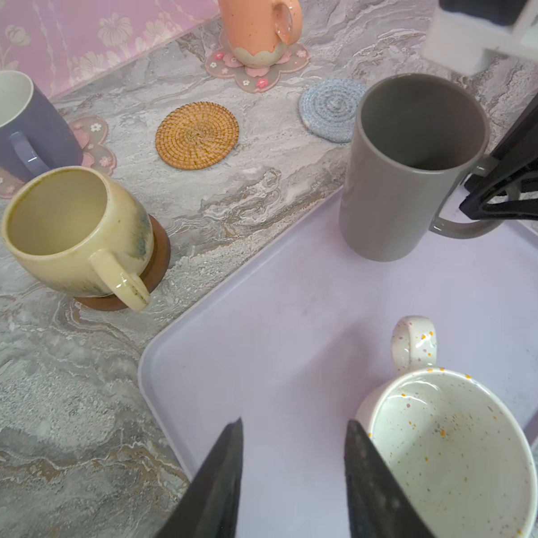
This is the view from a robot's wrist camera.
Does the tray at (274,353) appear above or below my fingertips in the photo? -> above
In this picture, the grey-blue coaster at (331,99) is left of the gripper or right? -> right
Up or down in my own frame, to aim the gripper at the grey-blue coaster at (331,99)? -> up
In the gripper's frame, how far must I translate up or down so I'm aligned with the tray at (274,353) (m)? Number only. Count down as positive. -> 0.109
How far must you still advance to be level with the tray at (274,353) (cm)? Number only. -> 15.4
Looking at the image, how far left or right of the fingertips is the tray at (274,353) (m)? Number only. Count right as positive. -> -0.018
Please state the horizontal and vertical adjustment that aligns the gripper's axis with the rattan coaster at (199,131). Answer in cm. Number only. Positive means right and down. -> (-12.2, -5.5)
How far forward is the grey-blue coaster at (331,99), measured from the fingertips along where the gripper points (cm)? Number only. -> 39.3
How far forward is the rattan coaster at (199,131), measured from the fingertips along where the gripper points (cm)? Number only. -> 36.2
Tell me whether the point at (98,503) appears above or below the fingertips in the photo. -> below
